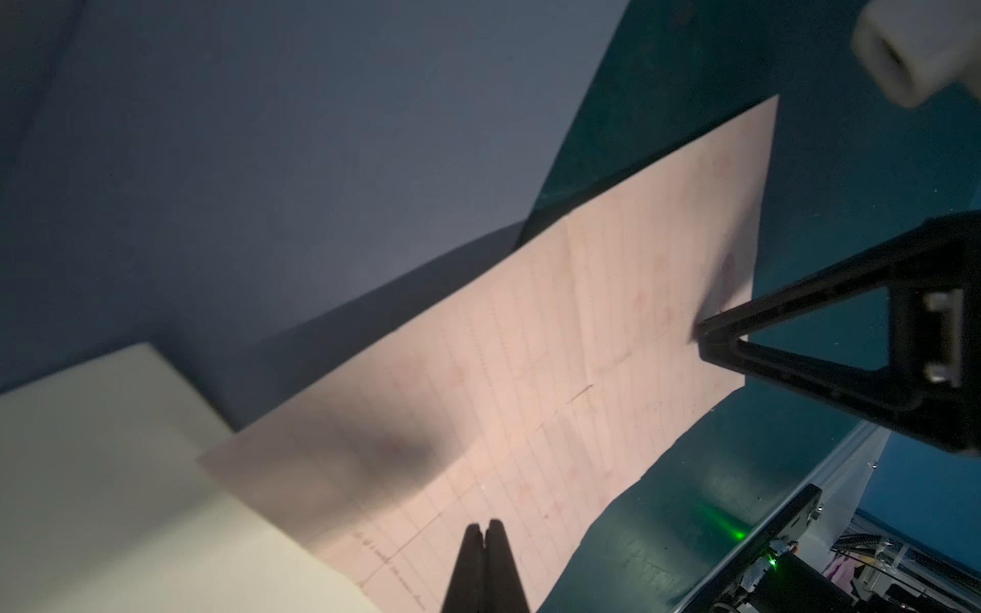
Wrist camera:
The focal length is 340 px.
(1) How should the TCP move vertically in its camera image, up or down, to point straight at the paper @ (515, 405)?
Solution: up
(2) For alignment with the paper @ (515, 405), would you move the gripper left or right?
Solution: right
